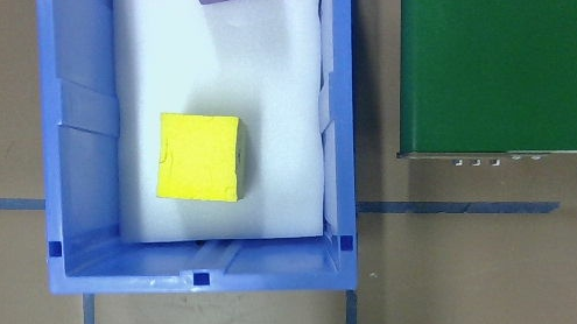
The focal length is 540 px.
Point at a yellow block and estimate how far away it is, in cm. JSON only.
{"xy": [201, 148], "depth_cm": 39.5}
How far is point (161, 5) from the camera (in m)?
0.45
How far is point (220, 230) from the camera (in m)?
0.46
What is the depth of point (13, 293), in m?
0.50
